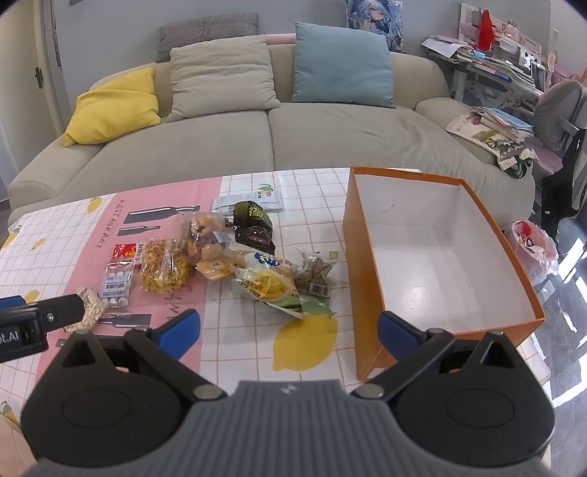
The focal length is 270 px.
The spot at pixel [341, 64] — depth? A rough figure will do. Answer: Its depth is about 95 centimeters.
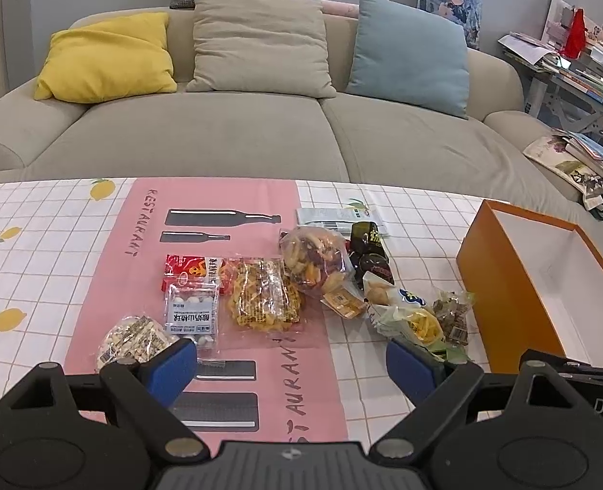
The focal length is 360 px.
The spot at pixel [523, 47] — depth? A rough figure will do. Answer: Its depth is about 118 centimeters.
